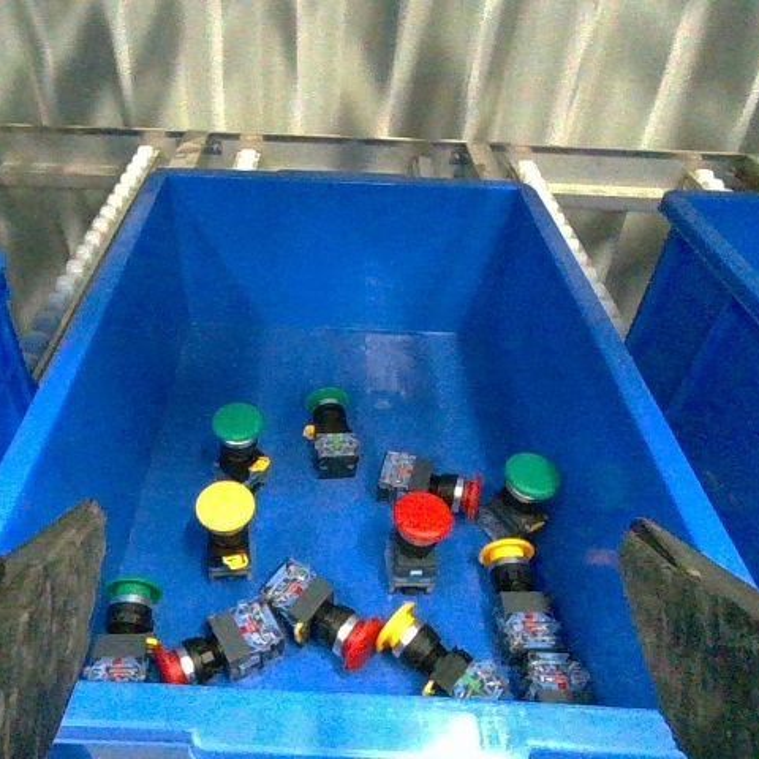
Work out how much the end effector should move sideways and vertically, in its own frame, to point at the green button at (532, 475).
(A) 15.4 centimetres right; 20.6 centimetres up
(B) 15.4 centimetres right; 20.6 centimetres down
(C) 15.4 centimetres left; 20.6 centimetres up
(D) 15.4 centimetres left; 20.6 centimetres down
B
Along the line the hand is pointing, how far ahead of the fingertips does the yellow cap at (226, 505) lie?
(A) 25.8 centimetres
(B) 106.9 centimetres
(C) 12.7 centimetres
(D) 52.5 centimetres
A
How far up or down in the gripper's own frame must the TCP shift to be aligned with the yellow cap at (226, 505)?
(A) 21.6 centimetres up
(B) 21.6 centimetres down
B
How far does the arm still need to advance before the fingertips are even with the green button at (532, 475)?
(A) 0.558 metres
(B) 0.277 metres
B
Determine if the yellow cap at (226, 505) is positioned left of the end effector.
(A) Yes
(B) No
A
